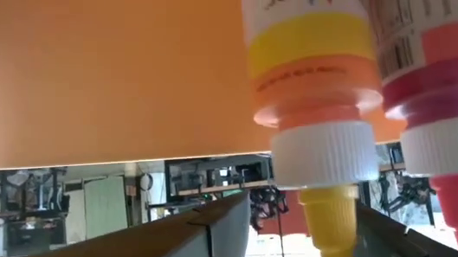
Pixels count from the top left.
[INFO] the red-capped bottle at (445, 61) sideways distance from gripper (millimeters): 38 to the right
